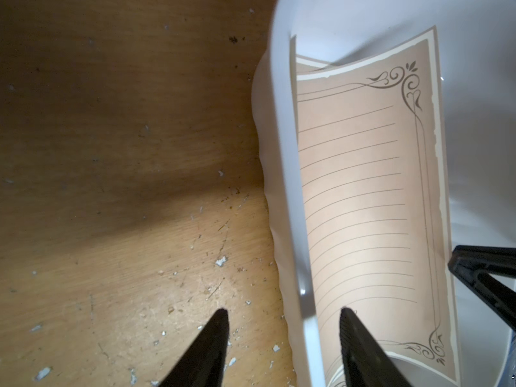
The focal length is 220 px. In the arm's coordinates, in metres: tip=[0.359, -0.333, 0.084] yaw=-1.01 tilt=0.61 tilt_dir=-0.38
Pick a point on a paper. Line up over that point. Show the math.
Paper: at (369, 109)
Where the gripper would land: (233, 261)
Error right in the image ≈ 0.113 m
Error up in the image ≈ 0.106 m
Image right, in the arm's axes = (cos(yaw), sin(yaw)) = (cos(-1.01), sin(-1.01)) = (0.532, -0.847)
Image up, in the arm's axes = (-sin(yaw), cos(yaw)) = (0.847, 0.532)
Move = error right × image right + error up × image up = 0.113 × (0.532, -0.847) + 0.106 × (0.847, 0.532) = (0.150, -0.039) m
New position = tip + move = (0.359, -0.333) + (0.150, -0.039) = (0.509, -0.372) m
Distance to move = √(0.150² + (-0.039)²) = 0.155 m
Lined up already (within 0.02 m)? 0.155 ≥ 0.02, so no
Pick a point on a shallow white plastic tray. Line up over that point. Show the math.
Shallow white plastic tray: at (479, 95)
Where the gripper would land: (233, 261)
Error right in the image ≈ 0.213 m
Error up in the image ≈ 0.121 m
Image right, in the arm's axes = (cos(yaw), sin(yaw)) = (cos(-1.01), sin(-1.01)) = (0.532, -0.847)
Image up, in the arm's axes = (-sin(yaw), cos(yaw)) = (0.847, 0.532)
Move = error right × image right + error up × image up = 0.213 × (0.532, -0.847) + 0.121 × (0.847, 0.532) = (0.216, -0.116) m
New position = tip + move = (0.359, -0.333) + (0.216, -0.116) = (0.575, -0.449) m
Distance to move = √(0.216² + (-0.116)²) = 0.245 m
Lined up already (within 0.02 m)? 0.245 ≥ 0.02, so no
